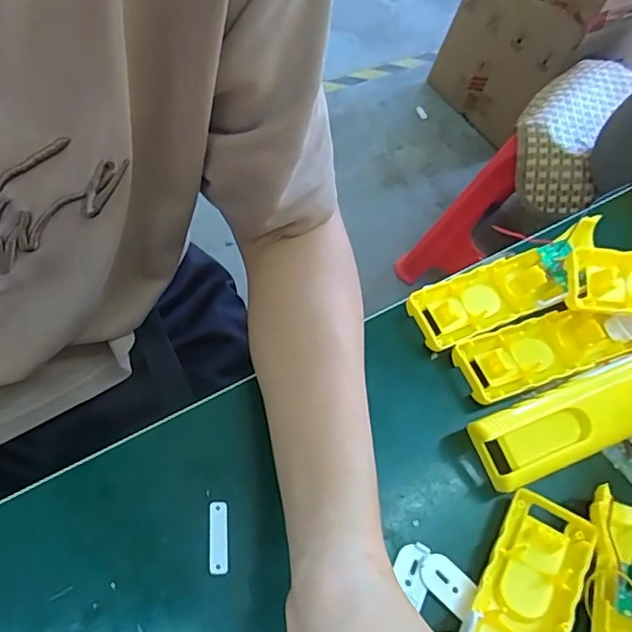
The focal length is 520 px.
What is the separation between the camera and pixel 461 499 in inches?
13.50

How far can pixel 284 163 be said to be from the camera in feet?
0.940

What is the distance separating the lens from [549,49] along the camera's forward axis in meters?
1.408

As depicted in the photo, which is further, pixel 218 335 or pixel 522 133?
pixel 522 133

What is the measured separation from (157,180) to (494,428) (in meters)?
0.241

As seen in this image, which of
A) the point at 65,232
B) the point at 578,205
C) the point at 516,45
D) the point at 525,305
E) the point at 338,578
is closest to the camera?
the point at 338,578

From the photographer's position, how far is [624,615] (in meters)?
0.294

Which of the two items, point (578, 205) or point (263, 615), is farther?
point (578, 205)

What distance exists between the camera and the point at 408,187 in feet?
5.169

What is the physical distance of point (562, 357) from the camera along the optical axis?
38.0 centimetres

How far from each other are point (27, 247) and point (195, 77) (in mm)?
125

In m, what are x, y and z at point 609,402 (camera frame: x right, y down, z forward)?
(0.170, 0.052, 0.347)

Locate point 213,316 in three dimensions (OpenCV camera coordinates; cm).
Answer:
(-9.3, 0.0, 45.5)

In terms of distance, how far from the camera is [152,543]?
277 mm

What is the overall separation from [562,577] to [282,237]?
9.59 inches

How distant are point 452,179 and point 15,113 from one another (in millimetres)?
1412

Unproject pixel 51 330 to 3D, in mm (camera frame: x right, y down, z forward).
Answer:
(-168, 9, 309)

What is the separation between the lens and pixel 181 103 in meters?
0.249

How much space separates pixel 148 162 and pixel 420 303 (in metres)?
0.203

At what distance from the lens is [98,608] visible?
0.840 ft

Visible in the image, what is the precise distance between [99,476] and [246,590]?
102mm

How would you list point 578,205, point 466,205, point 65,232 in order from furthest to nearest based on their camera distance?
point 466,205
point 578,205
point 65,232

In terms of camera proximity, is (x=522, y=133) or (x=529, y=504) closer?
(x=529, y=504)
